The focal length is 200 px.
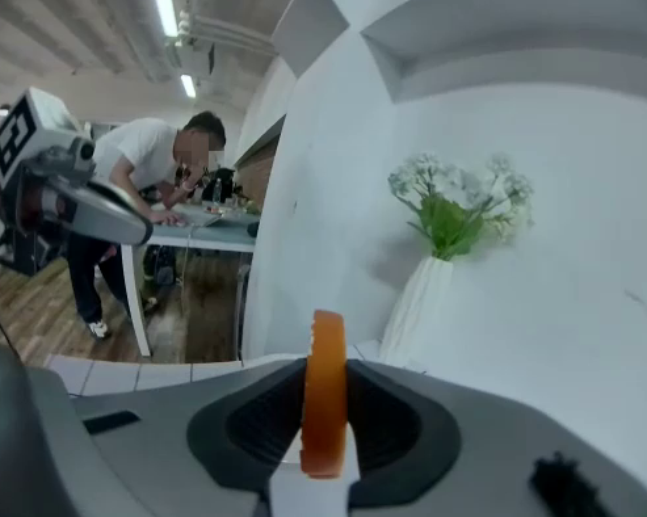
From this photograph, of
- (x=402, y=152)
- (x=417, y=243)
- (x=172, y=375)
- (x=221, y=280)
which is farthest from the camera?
(x=221, y=280)

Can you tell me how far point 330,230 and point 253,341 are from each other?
1.739 ft

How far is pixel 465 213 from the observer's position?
0.22 m

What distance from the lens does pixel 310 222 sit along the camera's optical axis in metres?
0.49

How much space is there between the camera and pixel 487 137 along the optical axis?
25.5 centimetres

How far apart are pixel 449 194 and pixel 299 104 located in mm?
608

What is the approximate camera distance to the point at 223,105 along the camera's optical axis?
168.21 inches

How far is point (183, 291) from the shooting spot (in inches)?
58.99

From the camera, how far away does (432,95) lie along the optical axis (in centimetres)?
34.6

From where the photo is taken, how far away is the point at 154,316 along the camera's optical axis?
1.11m

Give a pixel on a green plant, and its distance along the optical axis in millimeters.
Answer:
(450, 240), 245 millimeters

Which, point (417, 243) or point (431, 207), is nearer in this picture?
point (431, 207)

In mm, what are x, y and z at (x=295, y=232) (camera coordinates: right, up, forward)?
(-68, 63, 481)

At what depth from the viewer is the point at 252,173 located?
2.43m

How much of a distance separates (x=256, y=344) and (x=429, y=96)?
35.99 inches

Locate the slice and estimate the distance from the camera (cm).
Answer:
(324, 391), 9.4 cm

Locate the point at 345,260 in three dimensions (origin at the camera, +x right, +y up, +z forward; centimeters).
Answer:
(6.6, -0.6, 58.3)

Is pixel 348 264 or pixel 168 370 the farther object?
pixel 348 264

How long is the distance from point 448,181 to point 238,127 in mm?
6199
